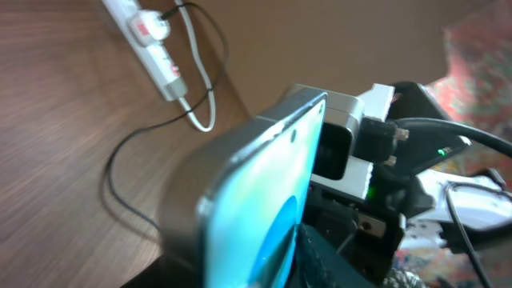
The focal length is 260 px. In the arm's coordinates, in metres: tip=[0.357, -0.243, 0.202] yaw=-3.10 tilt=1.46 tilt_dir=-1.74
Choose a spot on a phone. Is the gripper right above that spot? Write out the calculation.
Phone: at (235, 193)
Where the gripper would land: below the picture
Error right in the picture ~ -0.043 m
Error up in the picture ~ -0.018 m, ignoring height (the point only appears above the landing spot because of the viewpoint)
Picture right, in the arm's axes = (cos(yaw), sin(yaw)) = (cos(-3.10), sin(-3.10)) = (-0.999, -0.042)
Picture up, in the arm's axes = (-sin(yaw), cos(yaw)) = (0.042, -0.999)
Move = error right * picture right + error up * picture up = -0.043 * (-0.999, -0.042) + (-0.018) * (0.042, -0.999) = (0.042, 0.020) m
Goal = tip + move = (0.357, -0.243) + (0.042, 0.020) = (0.399, -0.223) m
Distance to move = sqrt(0.042**2 + 0.020**2) = 0.047 m
Lined up (within 0.02 m)? 0.047 >= 0.02, so no
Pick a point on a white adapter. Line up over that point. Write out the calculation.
White adapter: at (145, 29)
Where the gripper would land: below the picture
Error right in the picture ~ -0.055 m
Error up in the picture ~ 0.377 m
Picture right, in the arm's axes = (cos(yaw), sin(yaw)) = (cos(-3.10), sin(-3.10)) = (-0.999, -0.042)
Picture up, in the arm's axes = (-sin(yaw), cos(yaw)) = (0.042, -0.999)
Move = error right * picture right + error up * picture up = -0.055 * (-0.999, -0.042) + 0.377 * (0.042, -0.999) = (0.071, -0.374) m
Goal = tip + move = (0.357, -0.243) + (0.071, -0.374) = (0.428, -0.617) m
Distance to move = sqrt(0.071**2 + (-0.374)**2) = 0.381 m
Lined up to begin with (within 0.02 m)? 0.381 >= 0.02, so no
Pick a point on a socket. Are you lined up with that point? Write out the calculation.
Socket: at (162, 69)
Where the gripper would land: below the picture
Error right in the picture ~ 0.010 m
Error up in the picture ~ 0.380 m
Picture right, in the arm's axes = (cos(yaw), sin(yaw)) = (cos(-3.10), sin(-3.10)) = (-0.999, -0.042)
Picture up, in the arm's axes = (-sin(yaw), cos(yaw)) = (0.042, -0.999)
Move = error right * picture right + error up * picture up = 0.010 * (-0.999, -0.042) + 0.380 * (0.042, -0.999) = (0.006, -0.380) m
Goal = tip + move = (0.357, -0.243) + (0.006, -0.380) = (0.363, -0.623) m
Distance to move = sqrt(0.006**2 + (-0.380)**2) = 0.380 m
Lined up (within 0.02 m)? 0.380 >= 0.02, so no
